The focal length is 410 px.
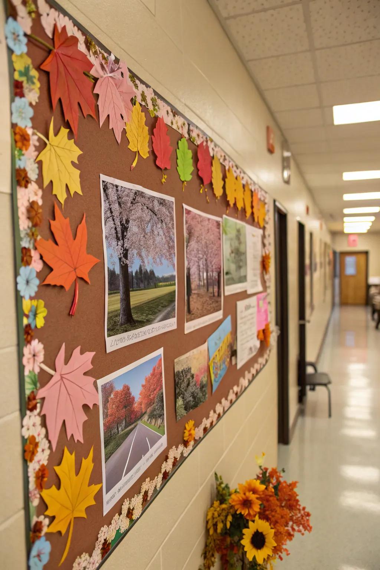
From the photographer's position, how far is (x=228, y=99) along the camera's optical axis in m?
2.04

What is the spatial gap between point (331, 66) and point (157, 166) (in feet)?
6.11

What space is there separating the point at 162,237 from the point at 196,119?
0.61 meters

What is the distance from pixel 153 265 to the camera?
46.4 inches

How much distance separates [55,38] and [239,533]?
1739 mm

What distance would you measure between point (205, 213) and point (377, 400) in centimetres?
473

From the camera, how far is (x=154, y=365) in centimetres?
120

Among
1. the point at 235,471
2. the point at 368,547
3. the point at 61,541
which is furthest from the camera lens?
the point at 368,547

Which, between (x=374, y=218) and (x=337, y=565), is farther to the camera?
(x=374, y=218)

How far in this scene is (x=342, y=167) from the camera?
203 inches

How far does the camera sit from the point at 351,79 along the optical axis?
2662 mm

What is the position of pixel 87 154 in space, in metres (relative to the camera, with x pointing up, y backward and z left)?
(0.29, -0.89, 0.22)

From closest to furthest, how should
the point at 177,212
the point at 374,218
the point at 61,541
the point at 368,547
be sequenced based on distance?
the point at 61,541, the point at 177,212, the point at 368,547, the point at 374,218

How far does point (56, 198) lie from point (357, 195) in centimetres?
727

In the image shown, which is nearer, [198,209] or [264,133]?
[198,209]

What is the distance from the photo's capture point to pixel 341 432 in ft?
14.3

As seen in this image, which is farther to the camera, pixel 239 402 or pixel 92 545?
pixel 239 402

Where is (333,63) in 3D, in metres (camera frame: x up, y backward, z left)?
(1.33, -2.43, -0.86)

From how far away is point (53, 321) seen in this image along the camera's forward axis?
0.79 metres

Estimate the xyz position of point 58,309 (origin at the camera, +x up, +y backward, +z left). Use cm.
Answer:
(-5, -80, 26)

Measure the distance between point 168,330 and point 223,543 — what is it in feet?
3.24

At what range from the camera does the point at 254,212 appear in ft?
8.14

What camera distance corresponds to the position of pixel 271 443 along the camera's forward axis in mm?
3197
